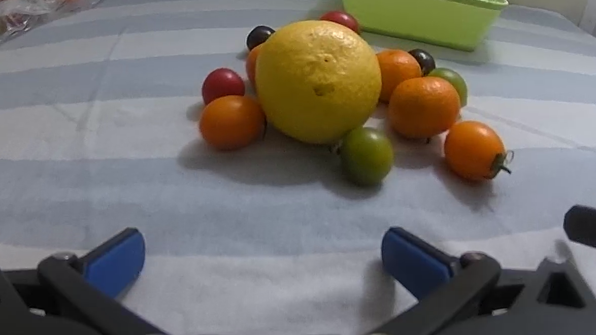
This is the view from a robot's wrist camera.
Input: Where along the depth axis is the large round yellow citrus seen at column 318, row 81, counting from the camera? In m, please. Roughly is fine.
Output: 0.17 m.
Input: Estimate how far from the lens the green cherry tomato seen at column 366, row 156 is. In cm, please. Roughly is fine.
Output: 17 cm.
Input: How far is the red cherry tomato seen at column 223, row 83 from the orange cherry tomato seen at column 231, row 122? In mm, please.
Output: 40 mm.
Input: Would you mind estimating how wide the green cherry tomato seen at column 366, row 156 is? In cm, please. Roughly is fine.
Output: 3 cm.
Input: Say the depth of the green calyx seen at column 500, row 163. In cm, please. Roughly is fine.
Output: 16 cm.
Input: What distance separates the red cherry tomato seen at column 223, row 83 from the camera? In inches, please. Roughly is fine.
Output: 9 in.
